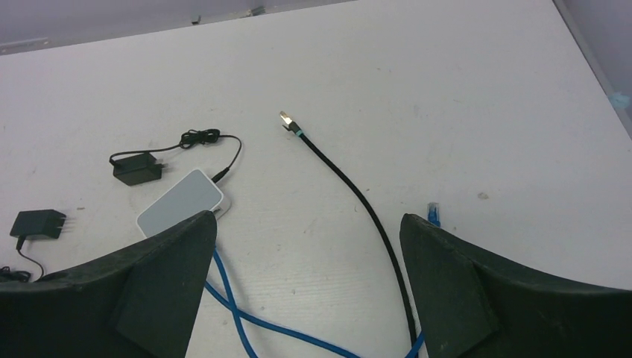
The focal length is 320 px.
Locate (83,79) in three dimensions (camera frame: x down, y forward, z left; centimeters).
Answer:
(-17.9, 57.6, 41.4)

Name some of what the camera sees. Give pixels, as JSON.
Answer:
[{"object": "black cable", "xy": [358, 197]}]

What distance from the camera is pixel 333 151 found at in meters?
0.43

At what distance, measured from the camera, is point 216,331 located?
1.136 ft

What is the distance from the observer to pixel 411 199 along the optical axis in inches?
14.99

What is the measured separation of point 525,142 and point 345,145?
22.0 cm

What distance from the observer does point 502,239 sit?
34.4 cm

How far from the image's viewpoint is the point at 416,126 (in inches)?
16.77

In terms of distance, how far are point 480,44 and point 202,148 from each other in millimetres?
434

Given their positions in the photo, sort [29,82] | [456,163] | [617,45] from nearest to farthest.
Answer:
[456,163], [617,45], [29,82]

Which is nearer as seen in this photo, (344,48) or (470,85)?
(470,85)

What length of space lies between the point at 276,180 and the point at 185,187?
0.12 m

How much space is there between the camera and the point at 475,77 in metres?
0.45

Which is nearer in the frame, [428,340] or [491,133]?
[428,340]

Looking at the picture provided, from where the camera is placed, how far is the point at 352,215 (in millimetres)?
383

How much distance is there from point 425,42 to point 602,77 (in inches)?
9.17

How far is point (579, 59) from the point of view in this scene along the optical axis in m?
0.44

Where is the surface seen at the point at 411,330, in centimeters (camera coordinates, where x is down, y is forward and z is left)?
(15.0, 31.7, -9.7)
